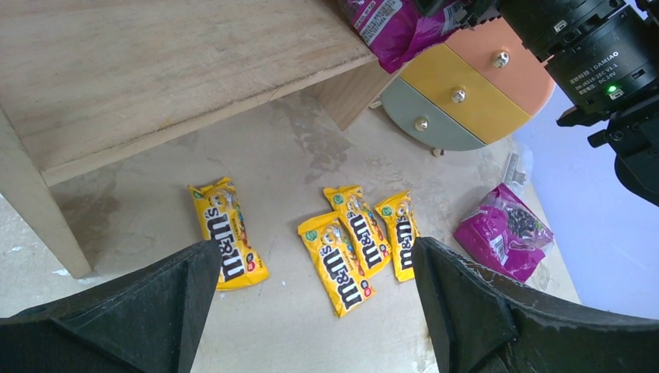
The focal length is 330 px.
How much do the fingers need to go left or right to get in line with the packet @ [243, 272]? 9cm left
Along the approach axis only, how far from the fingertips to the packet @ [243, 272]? 10cm
